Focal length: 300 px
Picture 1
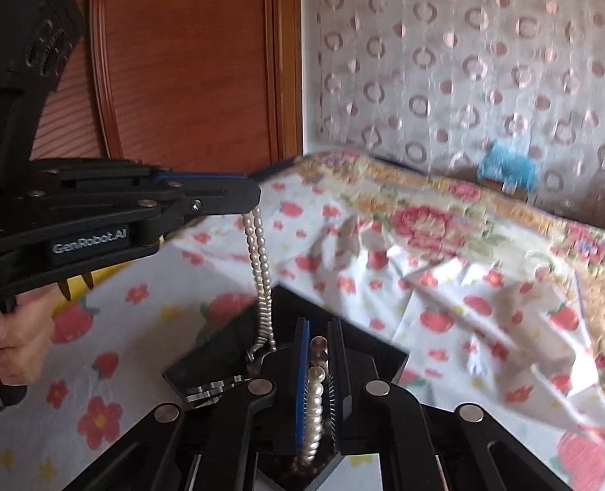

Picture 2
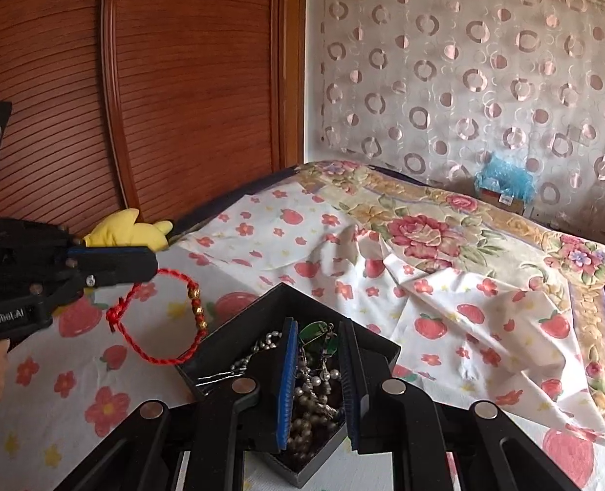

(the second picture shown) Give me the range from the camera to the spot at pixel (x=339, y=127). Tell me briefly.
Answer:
Estimated at 2.112 m.
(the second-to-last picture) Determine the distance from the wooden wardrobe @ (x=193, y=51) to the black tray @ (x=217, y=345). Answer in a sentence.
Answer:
I'd say 0.960 m.
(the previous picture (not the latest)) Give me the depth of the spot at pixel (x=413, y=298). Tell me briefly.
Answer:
Roughly 0.669 m.
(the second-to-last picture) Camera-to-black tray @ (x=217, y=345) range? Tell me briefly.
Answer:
Maybe 0.223 m.
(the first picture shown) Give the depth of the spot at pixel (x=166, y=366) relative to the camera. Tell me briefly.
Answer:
Roughly 0.254 m.
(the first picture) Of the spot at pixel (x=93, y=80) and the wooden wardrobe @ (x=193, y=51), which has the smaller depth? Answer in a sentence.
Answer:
The spot at pixel (x=93, y=80) is nearer.
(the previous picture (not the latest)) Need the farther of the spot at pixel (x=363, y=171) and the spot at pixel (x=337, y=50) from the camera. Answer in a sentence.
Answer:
That would be the spot at pixel (x=337, y=50).
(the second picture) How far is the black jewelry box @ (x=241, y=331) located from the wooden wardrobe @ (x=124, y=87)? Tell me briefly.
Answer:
About 0.808 m apart.
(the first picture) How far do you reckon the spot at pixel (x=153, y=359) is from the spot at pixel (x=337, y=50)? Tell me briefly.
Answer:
Close to 2.146 m.
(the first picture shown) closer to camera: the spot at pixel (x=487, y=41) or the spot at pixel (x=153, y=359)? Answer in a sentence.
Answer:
The nearer one is the spot at pixel (x=153, y=359).
